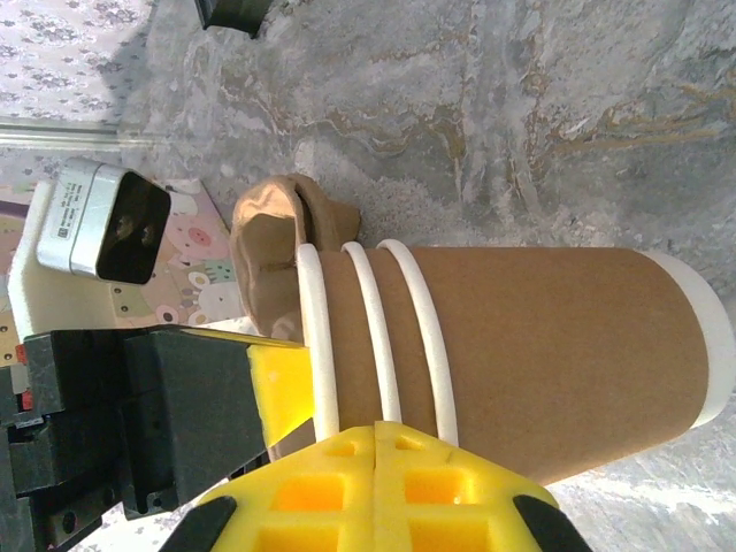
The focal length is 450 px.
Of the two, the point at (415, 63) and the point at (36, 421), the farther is the point at (415, 63).
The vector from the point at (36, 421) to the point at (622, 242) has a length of 20.8 centimeters.
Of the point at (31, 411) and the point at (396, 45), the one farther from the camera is the point at (396, 45).
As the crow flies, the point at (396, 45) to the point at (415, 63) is 2.0 centimeters.
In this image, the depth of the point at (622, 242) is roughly 17.4 centimeters.
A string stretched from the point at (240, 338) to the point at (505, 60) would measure 16.6 centimeters.
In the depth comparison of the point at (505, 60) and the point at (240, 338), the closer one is the point at (240, 338).
